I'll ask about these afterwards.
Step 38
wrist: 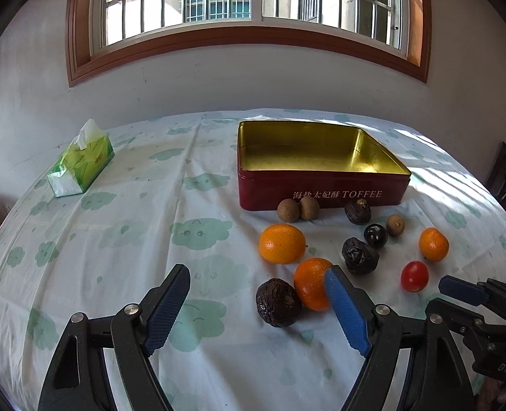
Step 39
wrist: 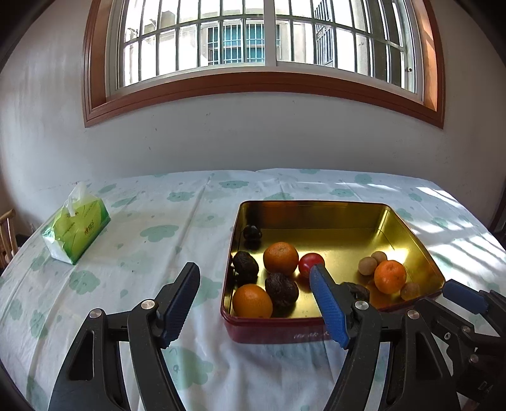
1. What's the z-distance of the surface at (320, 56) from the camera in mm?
Around 593mm.
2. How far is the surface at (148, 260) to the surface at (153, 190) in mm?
Close to 244mm.
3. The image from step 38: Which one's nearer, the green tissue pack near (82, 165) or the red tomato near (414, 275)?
The red tomato sits closer.
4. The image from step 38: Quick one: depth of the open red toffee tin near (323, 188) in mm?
Estimated at 222mm.
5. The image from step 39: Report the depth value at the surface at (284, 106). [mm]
That's 532mm.
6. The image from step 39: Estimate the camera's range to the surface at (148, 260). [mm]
The surface at (148, 260) sits about 236mm away.
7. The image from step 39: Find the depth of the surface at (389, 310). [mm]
That's 118mm.
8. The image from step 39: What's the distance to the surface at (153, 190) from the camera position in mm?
The surface at (153, 190) sits about 424mm away.
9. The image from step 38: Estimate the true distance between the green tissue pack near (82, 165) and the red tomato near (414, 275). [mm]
That's roughly 477mm.
